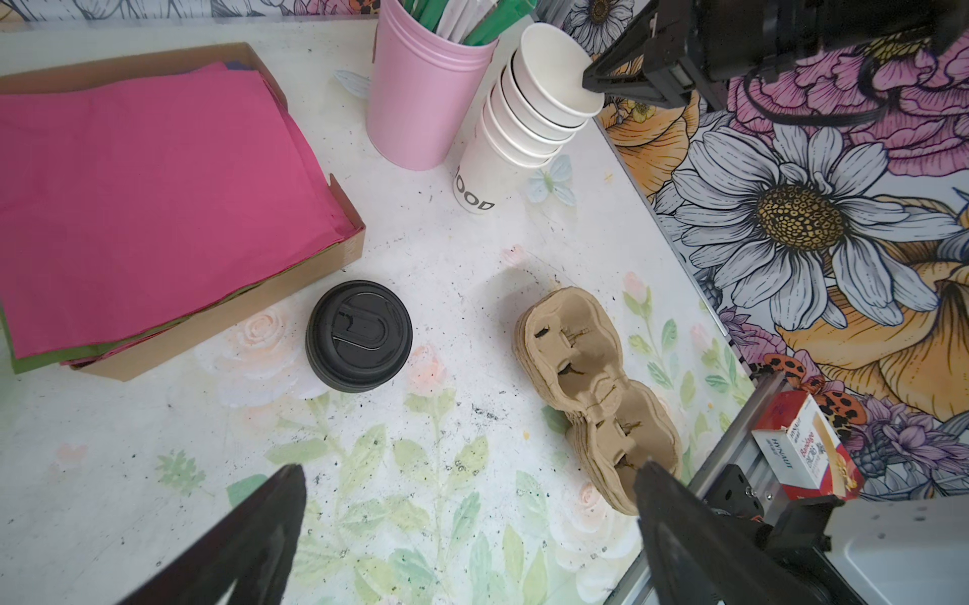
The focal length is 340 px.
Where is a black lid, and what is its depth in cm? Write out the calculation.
Pixel: (359, 335)
Opposite edges: (327, 292), (388, 380)
Apparent size = √((388 − 327)² + (380 − 292)²) = 107 px
Physical size ≈ 8.9 cm
Depth = focal length × physical size ÷ apparent size = 340 × 8.9 ÷ 107 = 28.3 cm
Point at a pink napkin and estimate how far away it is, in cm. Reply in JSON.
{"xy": [141, 194], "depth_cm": 26.2}
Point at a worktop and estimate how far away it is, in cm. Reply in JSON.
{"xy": [471, 251], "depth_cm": 41.1}
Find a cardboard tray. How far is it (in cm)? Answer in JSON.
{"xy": [224, 319], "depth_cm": 27.2}
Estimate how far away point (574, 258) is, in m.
0.473
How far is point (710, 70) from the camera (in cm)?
23.9
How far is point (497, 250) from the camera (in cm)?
42.7
